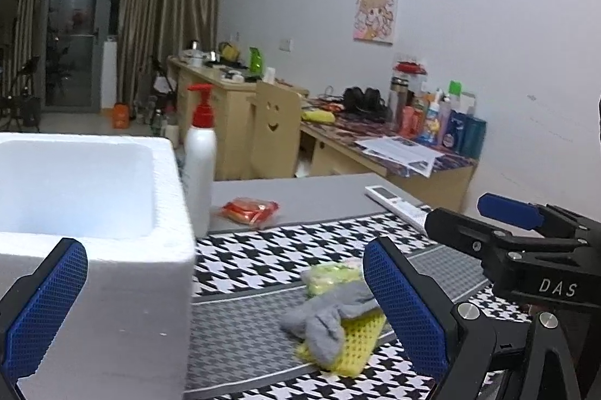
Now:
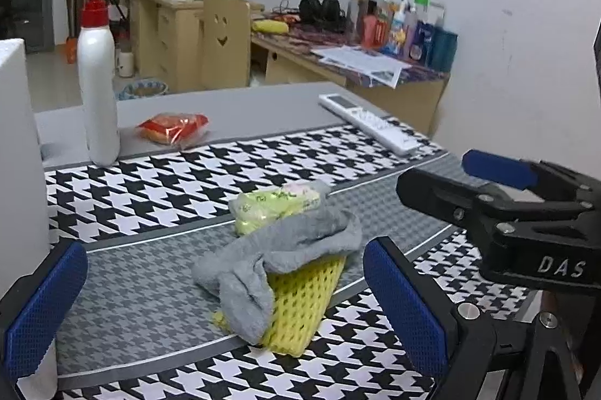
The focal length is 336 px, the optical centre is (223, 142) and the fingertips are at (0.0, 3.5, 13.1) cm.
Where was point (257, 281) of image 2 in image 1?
[334, 322]
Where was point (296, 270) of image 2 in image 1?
[357, 317]
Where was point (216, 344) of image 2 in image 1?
[298, 369]
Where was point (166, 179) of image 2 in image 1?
[249, 253]
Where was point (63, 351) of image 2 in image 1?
[185, 374]
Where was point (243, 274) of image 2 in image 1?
[324, 317]
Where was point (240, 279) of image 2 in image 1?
[322, 321]
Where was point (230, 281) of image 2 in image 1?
[314, 322]
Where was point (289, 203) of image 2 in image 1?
[349, 273]
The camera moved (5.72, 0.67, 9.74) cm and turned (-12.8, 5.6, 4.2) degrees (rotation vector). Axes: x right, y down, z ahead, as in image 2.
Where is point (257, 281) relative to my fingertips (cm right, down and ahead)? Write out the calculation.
Same point in image 1: (334, 322)
Lens distortion: too large to triangulate
Depth by eye ≈ 18.4 cm
Right of the camera ≈ 2.0 cm
Down from the camera ≈ 8.2 cm
From the fingertips = (right, down, depth) - fingertips = (2.0, 8.2, 18.4) - (0.0, 3.5, 13.1) = (2.0, 4.7, 5.3) cm
If I closed now, would that point be between the fingertips? no
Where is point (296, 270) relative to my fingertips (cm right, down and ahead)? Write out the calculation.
Same point in image 1: (357, 317)
Lens distortion: too large to triangulate
Depth by eye ≈ 22.4 cm
Right of the camera ≈ 5.2 cm
Down from the camera ≈ 9.2 cm
From the fingertips = (right, down, depth) - fingertips = (5.2, 9.2, 22.4) - (0.0, 3.5, 13.1) = (5.2, 5.7, 9.3) cm
If I closed now, would that point be between the fingertips? no
